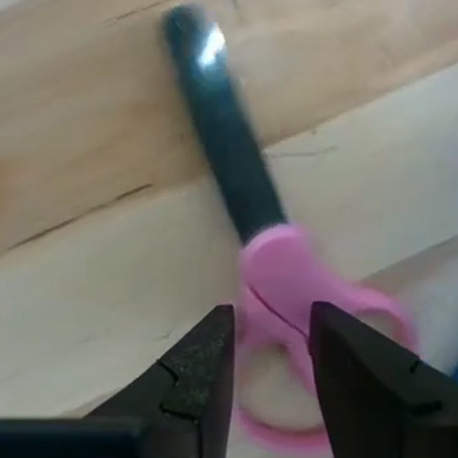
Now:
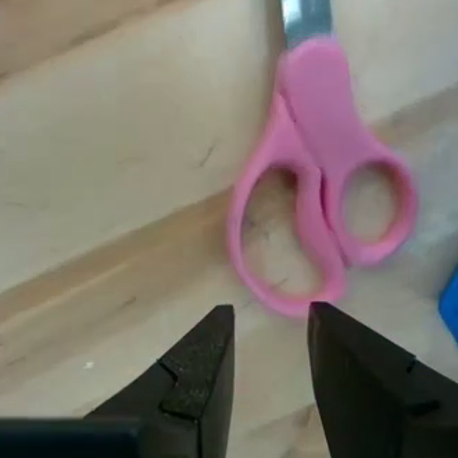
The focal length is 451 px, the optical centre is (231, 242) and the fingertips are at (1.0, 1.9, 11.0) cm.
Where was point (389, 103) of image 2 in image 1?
[361, 270]
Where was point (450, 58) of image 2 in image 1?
[422, 227]
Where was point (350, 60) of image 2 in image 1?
[316, 237]
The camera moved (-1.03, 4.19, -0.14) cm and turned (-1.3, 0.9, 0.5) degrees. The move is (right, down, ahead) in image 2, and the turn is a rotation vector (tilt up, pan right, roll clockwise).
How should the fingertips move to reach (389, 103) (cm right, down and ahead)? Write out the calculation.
In image 1: (361, 270)
Lens distortion: small
Without the rotation = (361, 270) rotated by (1.3, -0.9, -0.5) degrees = (353, 259)
Disparity in y = 259 - 103 = 156 px
Pixels from centre = 259 - 242 = 17 px
Depth = (focal length * move down - pixels from centre * move ahead) / disparity = (451 * 4.19 - 17 * (-0.14)) / 156 = (1889.69 - (-2.38)) / 156 = 1892.07 / 156 = 12.1 cm
Right of the camera = (x - centre x) * depth / focal length = (389 - 231) * 12.1 / 451 = 4.2 cm
Down from the camera = (y - centre y) * depth / focal length = (103 - 242) * 12.1 / 451 = -3.7 cm
From the fingertips = (right, down, depth) - fingertips = (4.2, -3.7, 12.1) - (1.0, 1.9, 11.0) = (3.2, -5.6, 1.1) cm
Between the fingers? no
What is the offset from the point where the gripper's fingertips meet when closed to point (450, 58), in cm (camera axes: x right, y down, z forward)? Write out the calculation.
In image 1: (422, 227)
Lens distortion: small
Without the rotation = (422, 227) rotated by (1.3, -0.9, -0.5) degrees = (414, 215)
Disparity in y = 215 - 58 = 157 px
Pixels from centre = 215 - 242 = -27 px
Depth = (focal length * move down - pixels from centre * move ahead) / disparity = (451 * 4.19 - (-27) * (-0.14)) / 157 = (1889.69 - 3.78) / 157 = 1885.91 / 157 = 12.0 cm
Right of the camera = (x - centre x) * depth / focal length = (450 - 231) * 12.0 / 451 = 5.8 cm
Down from the camera = (y - centre y) * depth / focal length = (58 - 242) * 12.0 / 451 = -4.9 cm
From the fingertips = (right, down, depth) - fingertips = (5.8, -4.9, 12.0) - (1.0, 1.9, 11.0) = (4.8, -6.8, 1.0) cm
Between the fingers? no
